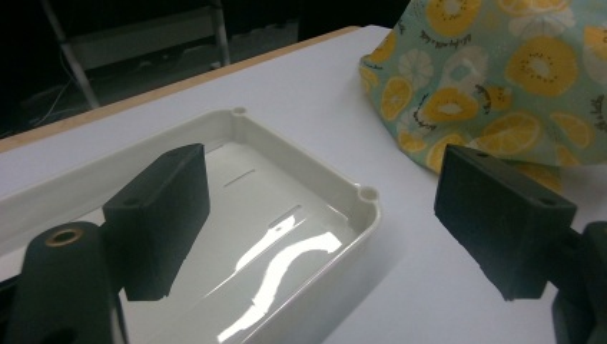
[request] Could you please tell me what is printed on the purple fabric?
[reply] The fabric is actually pale green, with yellow citrus fruit printed on it.
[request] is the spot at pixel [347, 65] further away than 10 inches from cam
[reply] yes
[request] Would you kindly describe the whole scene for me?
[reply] Two dark gripper fingers reach over a white tabletop with a light wooden-looking edge. A shiny, off-white tray sits on the left, and a fabric item with a fruit print is at the upper right. The background beyond the table is dark, with some pale legs or a frame visible.
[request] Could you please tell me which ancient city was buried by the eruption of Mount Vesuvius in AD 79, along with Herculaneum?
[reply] The Roman city of Pompeii was buried by that eruption.
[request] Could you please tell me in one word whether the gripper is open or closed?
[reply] Open
